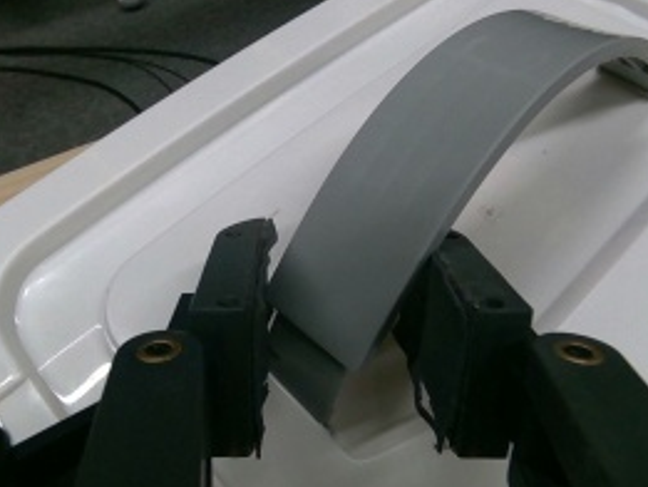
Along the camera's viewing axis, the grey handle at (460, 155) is 9.8 centimetres out.
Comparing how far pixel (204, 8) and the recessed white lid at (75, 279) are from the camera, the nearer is the recessed white lid at (75, 279).
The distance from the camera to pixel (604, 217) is 19.5 centimetres.
